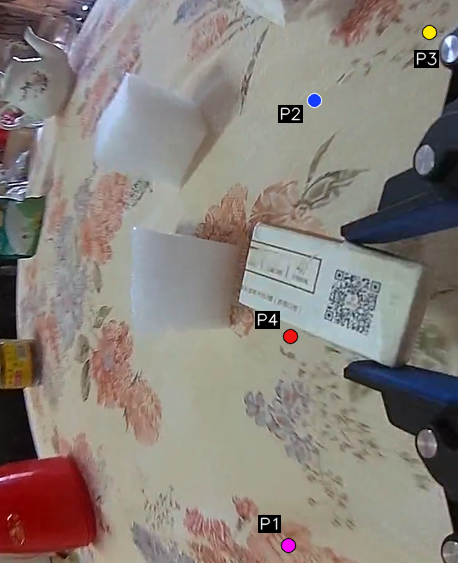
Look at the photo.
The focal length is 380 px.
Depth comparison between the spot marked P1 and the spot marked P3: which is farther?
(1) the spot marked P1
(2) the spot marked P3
(1)
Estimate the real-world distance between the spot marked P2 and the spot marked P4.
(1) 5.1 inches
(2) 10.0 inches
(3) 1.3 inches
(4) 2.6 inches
(1)
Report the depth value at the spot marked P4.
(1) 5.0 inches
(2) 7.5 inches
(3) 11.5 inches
(2)
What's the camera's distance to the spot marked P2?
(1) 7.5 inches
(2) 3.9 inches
(1)
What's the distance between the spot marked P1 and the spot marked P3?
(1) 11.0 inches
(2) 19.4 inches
(1)
